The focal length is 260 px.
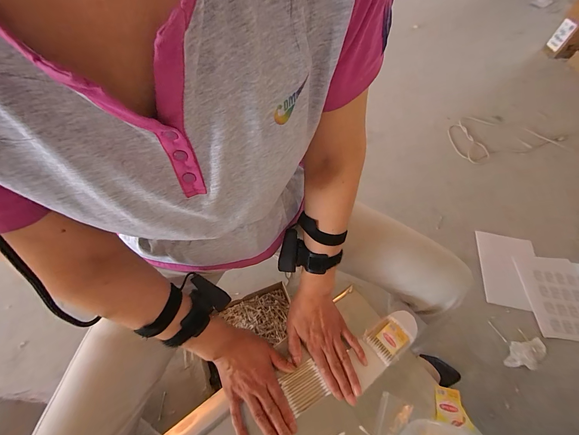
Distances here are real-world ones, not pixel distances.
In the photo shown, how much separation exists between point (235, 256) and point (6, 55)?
0.312 m

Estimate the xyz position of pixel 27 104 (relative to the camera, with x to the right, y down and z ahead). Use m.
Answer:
(-0.144, -0.062, 0.145)

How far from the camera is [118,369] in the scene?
16.35 inches

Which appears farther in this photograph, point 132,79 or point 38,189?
point 38,189

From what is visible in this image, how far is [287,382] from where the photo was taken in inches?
17.24

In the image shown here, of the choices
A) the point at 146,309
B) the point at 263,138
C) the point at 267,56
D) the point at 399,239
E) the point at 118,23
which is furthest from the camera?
the point at 399,239

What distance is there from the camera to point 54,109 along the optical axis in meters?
0.152

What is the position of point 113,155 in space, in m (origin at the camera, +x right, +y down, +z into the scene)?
(-0.120, -0.043, 0.180)

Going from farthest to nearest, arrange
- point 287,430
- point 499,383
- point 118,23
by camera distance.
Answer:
point 499,383 → point 287,430 → point 118,23

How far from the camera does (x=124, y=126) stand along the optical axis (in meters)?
0.173

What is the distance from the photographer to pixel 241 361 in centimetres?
42.1

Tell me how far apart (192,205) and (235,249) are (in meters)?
0.166

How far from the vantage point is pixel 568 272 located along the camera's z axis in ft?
3.276

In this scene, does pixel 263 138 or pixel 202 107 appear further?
pixel 263 138

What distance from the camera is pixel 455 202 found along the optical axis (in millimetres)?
1199

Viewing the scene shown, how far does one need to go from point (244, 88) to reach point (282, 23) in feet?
0.151

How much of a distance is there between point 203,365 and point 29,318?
2.262 feet

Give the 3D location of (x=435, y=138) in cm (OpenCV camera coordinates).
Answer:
(77.4, -42.0, 139.9)

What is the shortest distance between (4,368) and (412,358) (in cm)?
123.4

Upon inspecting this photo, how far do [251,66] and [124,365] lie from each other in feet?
1.577

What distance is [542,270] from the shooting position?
40.47 inches

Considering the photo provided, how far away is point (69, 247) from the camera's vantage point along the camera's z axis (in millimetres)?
257

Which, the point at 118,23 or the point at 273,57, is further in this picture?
the point at 273,57
